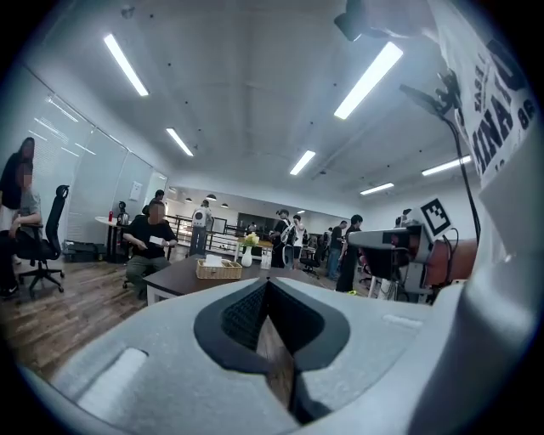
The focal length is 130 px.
Input: What's the z-distance of the distant holder at (219, 270) from the camera?
Output: Looks like 2.6 feet.
Input: What's the z-distance of point (223, 156) from the camera?
Output: Looks like 14.5 feet.
Input: What's the z-distance of point (253, 195) from the camera?
Output: Looks like 14.7 feet.
Input: What's the z-distance of point (294, 275) from the camera?
Output: Looks like 3.9 feet.
